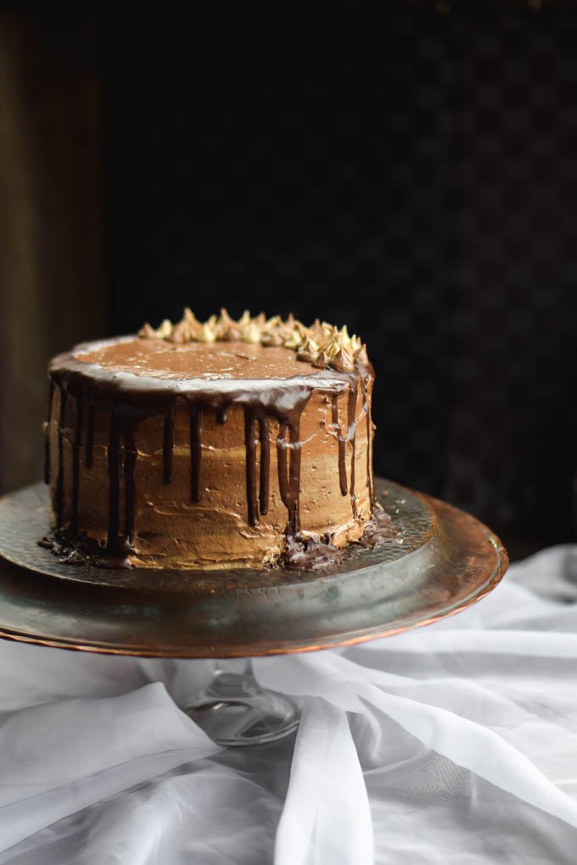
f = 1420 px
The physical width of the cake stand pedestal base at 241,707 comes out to 70 mm.
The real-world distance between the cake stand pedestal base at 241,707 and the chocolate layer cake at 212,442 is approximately 206 mm.
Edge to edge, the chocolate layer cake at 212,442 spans 198 mm.
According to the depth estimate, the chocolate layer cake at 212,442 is 852 mm from the camera.
